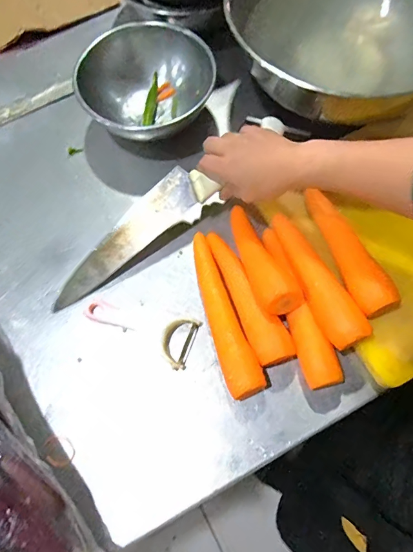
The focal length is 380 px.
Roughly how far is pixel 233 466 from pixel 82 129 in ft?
1.666

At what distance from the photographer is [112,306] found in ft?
1.572

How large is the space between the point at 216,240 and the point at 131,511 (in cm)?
32.6

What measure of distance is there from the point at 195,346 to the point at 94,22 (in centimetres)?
61.9

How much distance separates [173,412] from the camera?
0.445 meters

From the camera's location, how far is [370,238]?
0.473 meters

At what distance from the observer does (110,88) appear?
542 mm

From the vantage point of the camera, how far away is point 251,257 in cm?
44.9

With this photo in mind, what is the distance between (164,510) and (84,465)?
10.1cm

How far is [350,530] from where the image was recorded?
453 mm

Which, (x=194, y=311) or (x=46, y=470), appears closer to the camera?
(x=46, y=470)

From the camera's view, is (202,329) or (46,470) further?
(202,329)

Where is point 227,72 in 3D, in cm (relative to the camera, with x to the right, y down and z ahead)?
(3.3, -32.0, 59.5)

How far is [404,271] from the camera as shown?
45.9cm

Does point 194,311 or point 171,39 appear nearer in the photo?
point 194,311

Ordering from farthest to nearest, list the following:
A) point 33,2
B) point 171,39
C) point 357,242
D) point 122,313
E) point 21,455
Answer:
point 33,2, point 171,39, point 122,313, point 357,242, point 21,455

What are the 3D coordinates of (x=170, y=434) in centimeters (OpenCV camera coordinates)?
(-4.2, 18.2, 43.6)

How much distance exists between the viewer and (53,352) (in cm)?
46.5

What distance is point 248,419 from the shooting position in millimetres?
431

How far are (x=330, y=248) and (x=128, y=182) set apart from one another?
297mm

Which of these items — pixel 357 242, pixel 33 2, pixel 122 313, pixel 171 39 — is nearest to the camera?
pixel 357 242

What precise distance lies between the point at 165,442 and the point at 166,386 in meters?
0.062

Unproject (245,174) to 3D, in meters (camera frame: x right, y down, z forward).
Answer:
(0.042, -0.110, 0.411)
